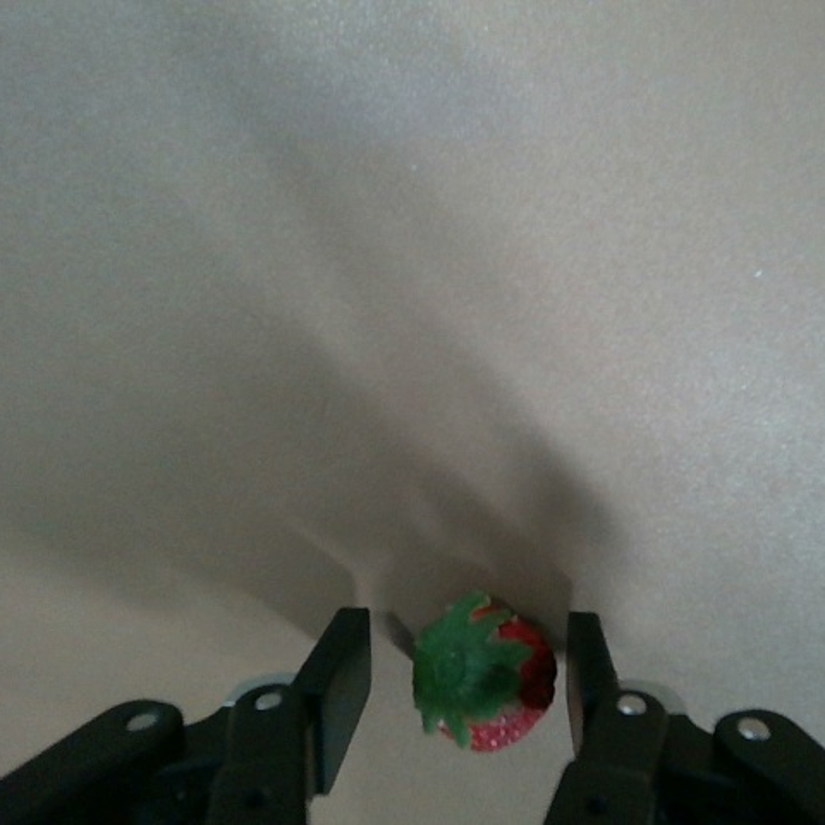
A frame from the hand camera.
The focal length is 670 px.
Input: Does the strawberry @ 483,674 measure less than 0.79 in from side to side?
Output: no
